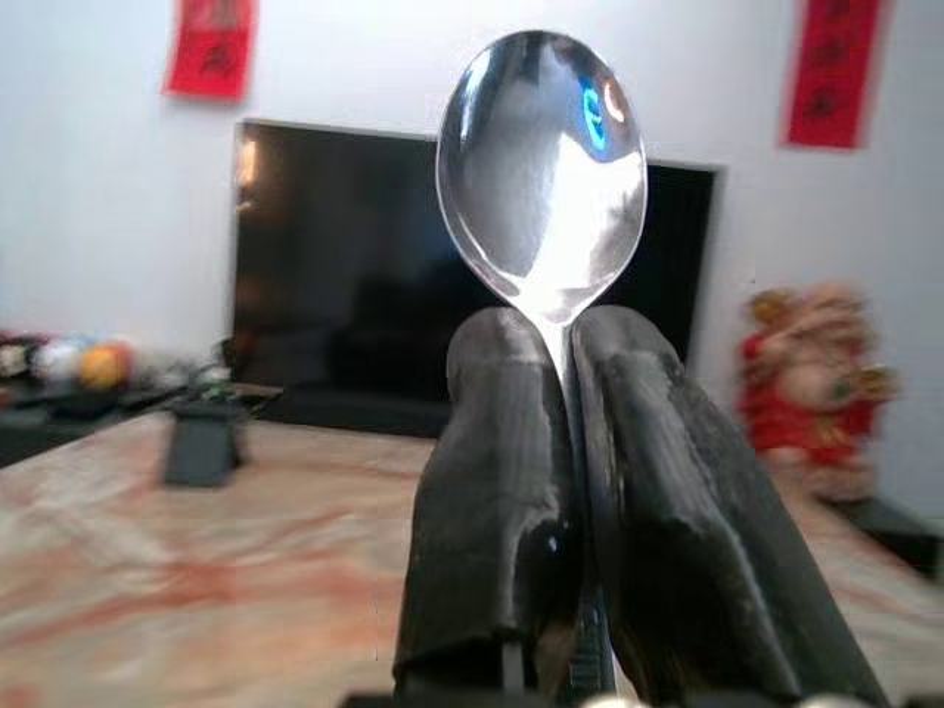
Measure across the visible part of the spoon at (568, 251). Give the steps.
True size ≈ 3.1 cm
Edge pixels: (458, 246), (632, 254)
Size in pixels = sqrt((632 - 458)^2 + (254 - 246)^2) = 174 px
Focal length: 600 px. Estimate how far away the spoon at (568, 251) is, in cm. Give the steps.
Distance from the camera = focal length * true size / size in pixels = 600 * 3.1 / 174 = 10.7 cm
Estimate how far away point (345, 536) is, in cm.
54.4
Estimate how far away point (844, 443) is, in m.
0.972
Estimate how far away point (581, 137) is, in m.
0.112
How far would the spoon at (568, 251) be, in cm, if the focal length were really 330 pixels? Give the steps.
Distance from the camera = focal length * true size / size in pixels = 330 * 3.1 / 174 = 5.9 cm
